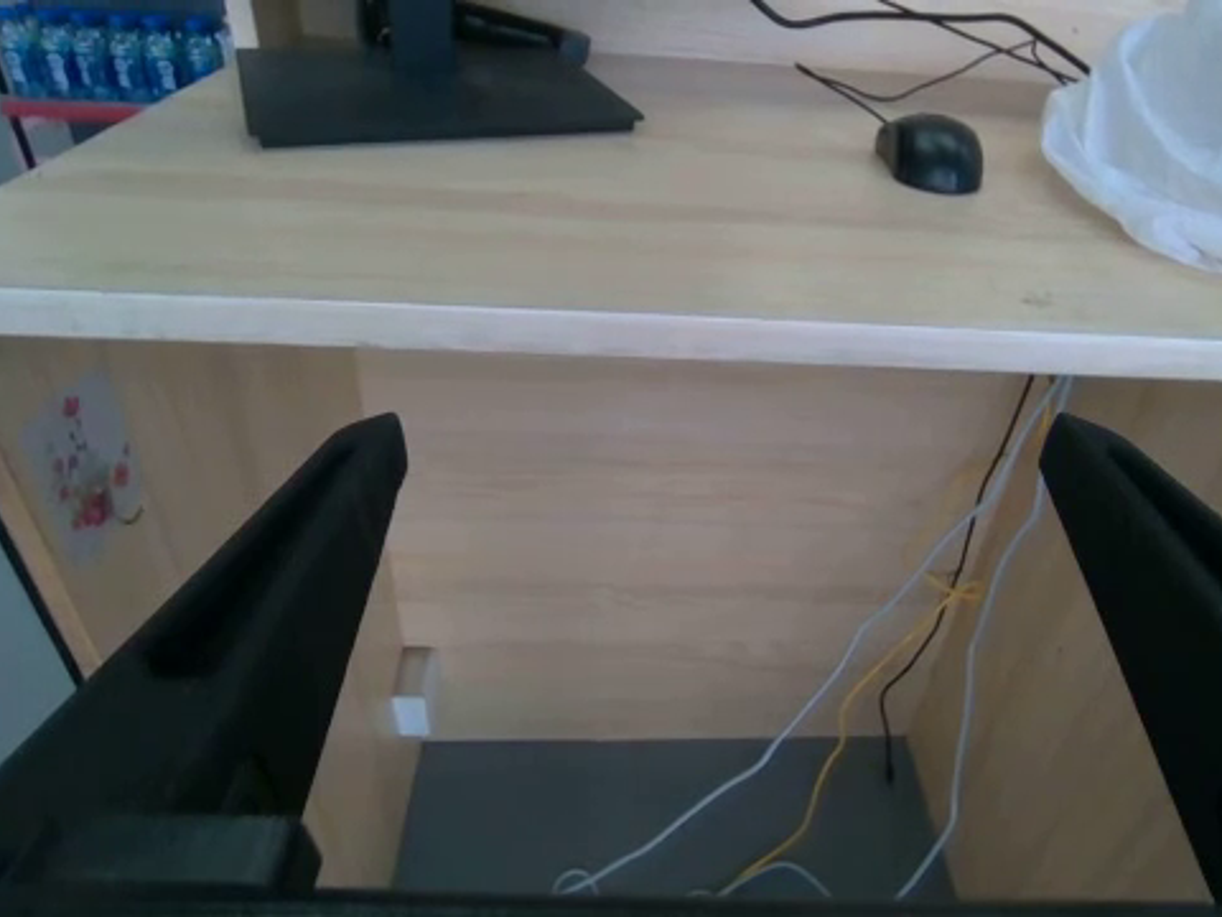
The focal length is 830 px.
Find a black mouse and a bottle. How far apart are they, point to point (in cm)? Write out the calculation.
Black mouse: pixel (927, 143), depth ≈ 46.5 cm
Bottle: pixel (164, 67), depth ≈ 154.1 cm
Gap across the image ≈ 124.4 cm
Depth gap = 154.1 - 46.5 = 107.6 cm
Distance = √(gap across the image² + depth gap²) = √(124.4² + 107.6²) = 164.5 cm
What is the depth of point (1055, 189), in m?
0.49
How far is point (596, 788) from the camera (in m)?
1.19
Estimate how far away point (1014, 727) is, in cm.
97.7
